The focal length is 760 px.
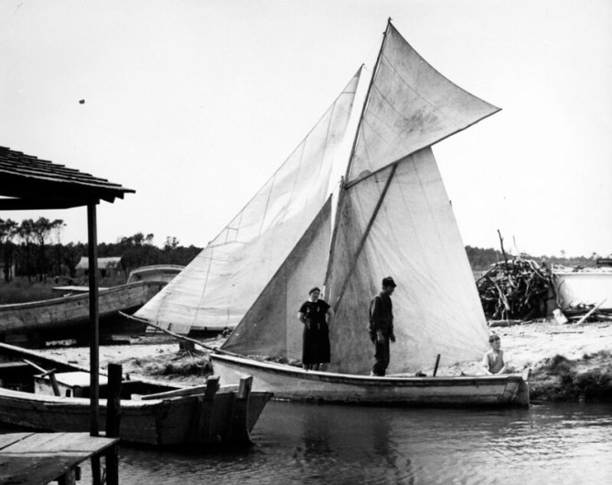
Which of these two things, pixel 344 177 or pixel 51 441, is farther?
pixel 344 177

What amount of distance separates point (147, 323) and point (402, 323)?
5.35 m

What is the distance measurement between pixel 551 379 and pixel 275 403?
5.69 m

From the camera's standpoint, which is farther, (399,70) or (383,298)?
(399,70)

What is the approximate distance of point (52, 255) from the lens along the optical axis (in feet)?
245

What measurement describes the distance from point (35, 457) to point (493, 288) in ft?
68.1

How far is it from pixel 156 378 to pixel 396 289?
626 centimetres

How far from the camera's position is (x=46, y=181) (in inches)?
264

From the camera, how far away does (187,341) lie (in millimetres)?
19688

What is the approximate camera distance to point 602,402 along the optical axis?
48.0ft

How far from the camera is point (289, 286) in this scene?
1603 cm

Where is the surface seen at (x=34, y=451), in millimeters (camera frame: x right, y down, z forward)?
(-2501, 1924, 6973)

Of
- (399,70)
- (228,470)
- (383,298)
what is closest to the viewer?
(228,470)

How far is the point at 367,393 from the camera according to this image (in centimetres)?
1452

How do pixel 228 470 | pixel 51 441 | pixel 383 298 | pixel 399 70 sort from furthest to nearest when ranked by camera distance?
pixel 399 70 → pixel 383 298 → pixel 228 470 → pixel 51 441

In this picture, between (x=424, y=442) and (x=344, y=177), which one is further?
(x=344, y=177)

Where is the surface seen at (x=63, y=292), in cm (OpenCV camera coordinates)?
(-1033, 212, 3228)

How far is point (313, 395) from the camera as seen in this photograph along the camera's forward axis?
1496 centimetres

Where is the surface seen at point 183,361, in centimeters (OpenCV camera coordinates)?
(-309, 301, 1911)

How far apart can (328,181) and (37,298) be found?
26.4 meters

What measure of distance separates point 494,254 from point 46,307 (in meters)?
47.3

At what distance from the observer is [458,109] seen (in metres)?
16.6

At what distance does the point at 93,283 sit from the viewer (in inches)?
297
